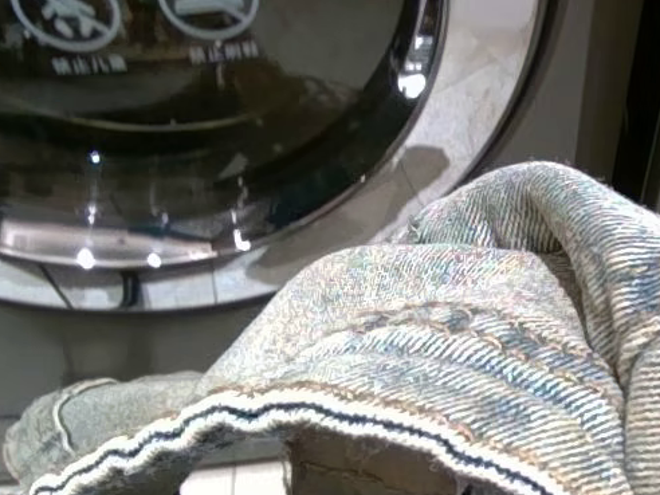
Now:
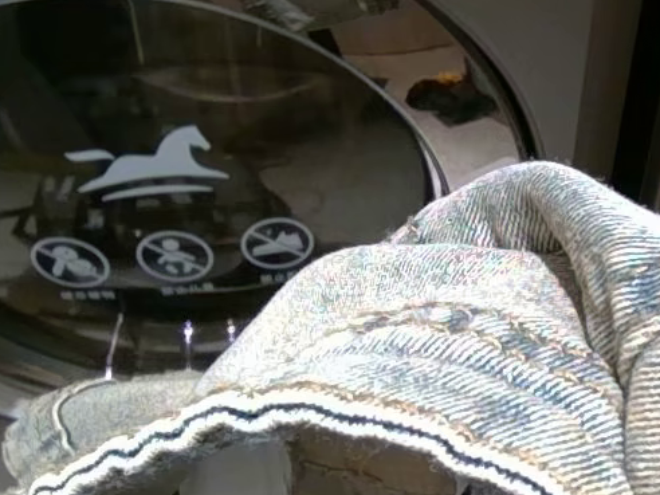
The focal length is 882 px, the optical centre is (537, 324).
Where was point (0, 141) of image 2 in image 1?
out of view
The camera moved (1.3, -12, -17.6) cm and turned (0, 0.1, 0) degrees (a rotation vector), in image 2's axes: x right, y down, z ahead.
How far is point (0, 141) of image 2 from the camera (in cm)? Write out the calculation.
Same point in image 1: out of view, so can't triangulate
Depth by eye ≈ 53.5 cm
